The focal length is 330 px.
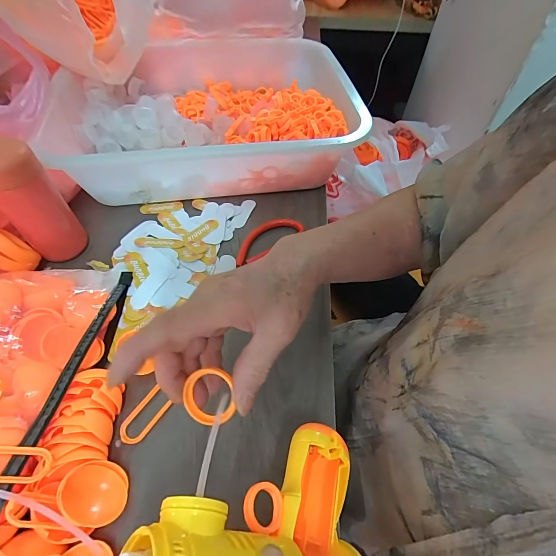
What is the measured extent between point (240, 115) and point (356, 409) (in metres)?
0.42

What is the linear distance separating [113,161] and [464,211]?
0.32 m

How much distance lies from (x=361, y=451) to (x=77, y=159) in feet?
1.22

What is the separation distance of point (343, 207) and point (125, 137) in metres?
0.36

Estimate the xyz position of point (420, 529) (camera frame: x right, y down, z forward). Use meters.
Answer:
(0.081, 0.143, 0.188)

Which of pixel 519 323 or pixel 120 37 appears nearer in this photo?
pixel 519 323

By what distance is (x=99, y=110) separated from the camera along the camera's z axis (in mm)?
453

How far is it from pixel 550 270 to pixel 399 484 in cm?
16.0

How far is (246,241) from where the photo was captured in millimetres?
373

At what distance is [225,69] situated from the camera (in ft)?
1.73

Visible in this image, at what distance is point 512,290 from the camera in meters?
0.17

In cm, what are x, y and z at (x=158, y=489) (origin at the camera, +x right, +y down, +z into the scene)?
(-8.8, 15.5, 24.3)

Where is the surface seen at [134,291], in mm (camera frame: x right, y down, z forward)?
(-141, 14, 325)

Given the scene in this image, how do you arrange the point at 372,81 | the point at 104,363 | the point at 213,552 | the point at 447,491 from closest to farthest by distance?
the point at 213,552, the point at 447,491, the point at 104,363, the point at 372,81

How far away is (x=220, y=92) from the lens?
49.6 centimetres

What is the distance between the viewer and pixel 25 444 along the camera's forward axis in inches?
8.41

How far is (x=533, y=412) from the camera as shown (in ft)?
0.47

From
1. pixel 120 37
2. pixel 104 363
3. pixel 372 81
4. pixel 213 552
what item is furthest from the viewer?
pixel 372 81

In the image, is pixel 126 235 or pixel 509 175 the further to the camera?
pixel 126 235

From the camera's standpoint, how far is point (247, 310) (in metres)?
0.19

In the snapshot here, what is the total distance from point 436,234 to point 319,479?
0.21m

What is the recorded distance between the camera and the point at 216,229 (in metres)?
0.39

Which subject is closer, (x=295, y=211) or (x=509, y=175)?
(x=509, y=175)
